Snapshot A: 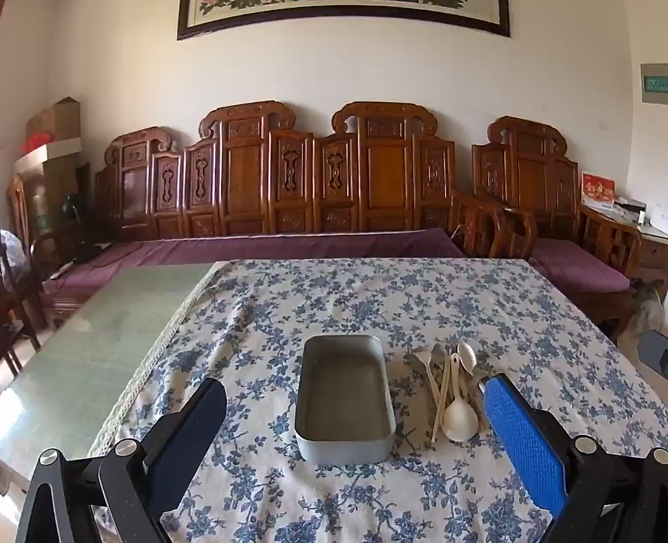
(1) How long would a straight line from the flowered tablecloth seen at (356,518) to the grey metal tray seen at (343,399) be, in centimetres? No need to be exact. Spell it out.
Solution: nineteen centimetres
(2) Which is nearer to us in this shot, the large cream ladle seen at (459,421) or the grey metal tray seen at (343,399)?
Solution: the large cream ladle
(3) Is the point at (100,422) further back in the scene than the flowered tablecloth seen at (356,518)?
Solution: yes
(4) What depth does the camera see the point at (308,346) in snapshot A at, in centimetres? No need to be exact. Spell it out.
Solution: fifty centimetres
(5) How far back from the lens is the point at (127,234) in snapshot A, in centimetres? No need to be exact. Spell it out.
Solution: one hundred sixty-two centimetres
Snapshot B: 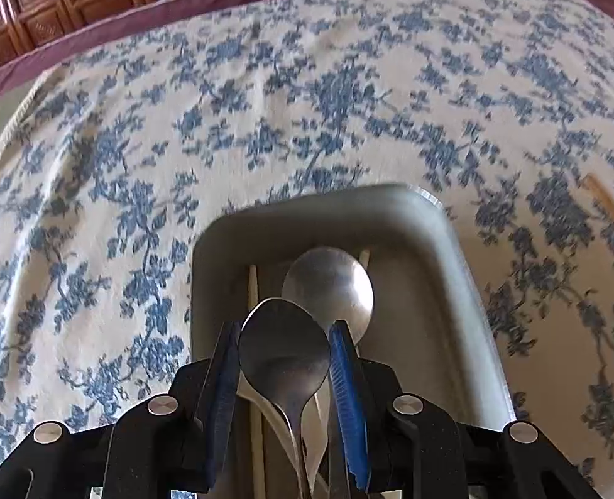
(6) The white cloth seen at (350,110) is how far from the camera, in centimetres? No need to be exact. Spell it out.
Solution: thirty-one centimetres
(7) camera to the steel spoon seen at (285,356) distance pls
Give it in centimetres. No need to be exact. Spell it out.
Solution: thirteen centimetres
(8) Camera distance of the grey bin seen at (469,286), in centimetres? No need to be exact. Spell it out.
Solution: fifteen centimetres
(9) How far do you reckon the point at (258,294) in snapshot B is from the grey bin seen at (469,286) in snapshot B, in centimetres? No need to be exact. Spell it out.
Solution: twelve centimetres
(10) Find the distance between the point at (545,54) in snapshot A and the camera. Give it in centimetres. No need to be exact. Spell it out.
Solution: one hundred twenty-two centimetres
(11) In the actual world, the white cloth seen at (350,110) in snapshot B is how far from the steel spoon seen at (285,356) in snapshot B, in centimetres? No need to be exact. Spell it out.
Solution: twenty-four centimetres
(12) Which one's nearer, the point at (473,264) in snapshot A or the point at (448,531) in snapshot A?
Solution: the point at (448,531) in snapshot A
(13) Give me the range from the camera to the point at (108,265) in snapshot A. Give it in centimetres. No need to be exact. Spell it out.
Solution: one hundred twenty-eight centimetres
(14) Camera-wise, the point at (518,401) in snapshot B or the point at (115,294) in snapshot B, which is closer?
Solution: the point at (518,401) in snapshot B
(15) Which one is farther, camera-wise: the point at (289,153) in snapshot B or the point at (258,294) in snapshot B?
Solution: the point at (289,153) in snapshot B
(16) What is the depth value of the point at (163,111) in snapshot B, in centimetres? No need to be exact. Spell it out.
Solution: thirty-five centimetres
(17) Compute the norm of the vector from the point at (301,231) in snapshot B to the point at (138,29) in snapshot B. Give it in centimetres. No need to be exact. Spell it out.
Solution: ninety centimetres
